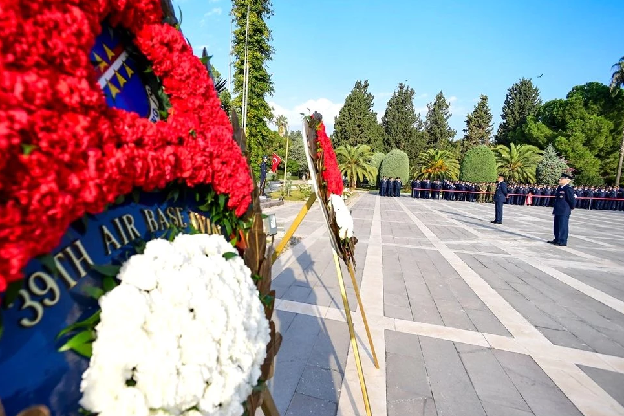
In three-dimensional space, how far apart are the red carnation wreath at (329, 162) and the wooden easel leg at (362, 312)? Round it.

5 ft

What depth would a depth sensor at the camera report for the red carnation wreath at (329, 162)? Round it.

11 ft

